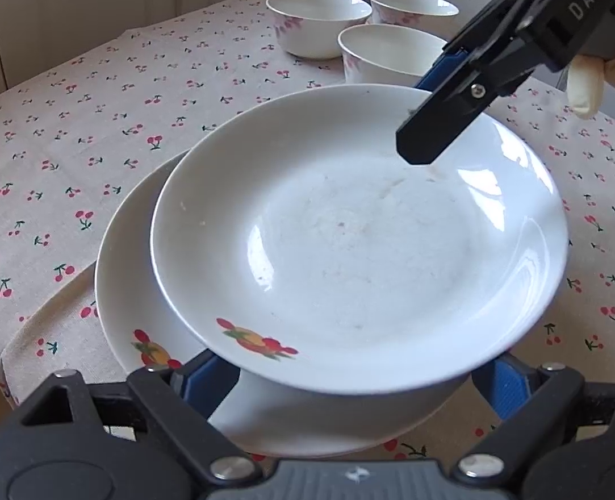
**Question:** Give me the depth of the spot at pixel (44, 401). Reply in plain English.
**Answer:** The distance from the camera to the spot at pixel (44, 401) comes out to 7.8 centimeters.

**Question:** Work out whether the spot at pixel (383, 105) or the spot at pixel (136, 344) is the more distant one. Reply in plain English.
**Answer:** For the spot at pixel (383, 105) versus the spot at pixel (136, 344), the deeper object is the spot at pixel (383, 105).

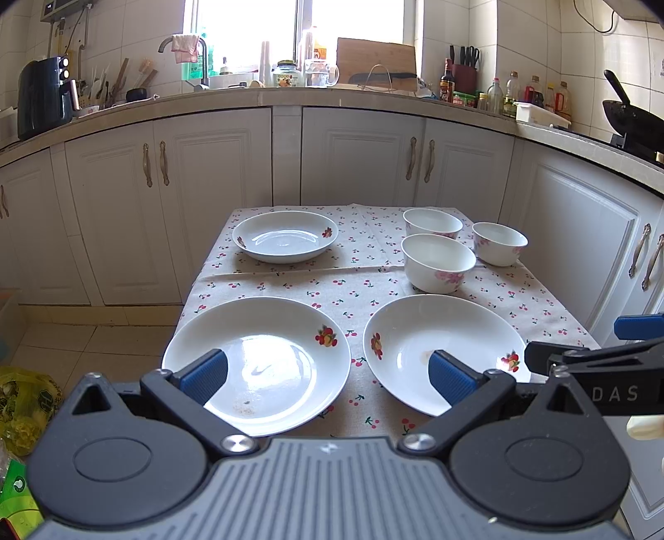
**Question:** Give me the depth of the spot at pixel (117, 275). Reply in plain English.
**Answer:** The distance from the camera to the spot at pixel (117, 275) comes out to 98.1 centimeters.

**Question:** Work out whether the spot at pixel (397, 357) or the spot at pixel (430, 89) is the more distant one. Reply in plain English.
**Answer:** For the spot at pixel (397, 357) versus the spot at pixel (430, 89), the deeper object is the spot at pixel (430, 89).

